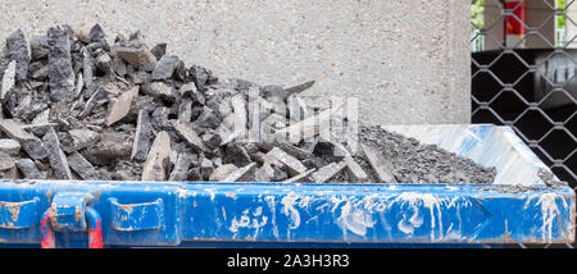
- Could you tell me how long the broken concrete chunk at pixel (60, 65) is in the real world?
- 0.28 m
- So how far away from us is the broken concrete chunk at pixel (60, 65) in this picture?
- 3.60 m
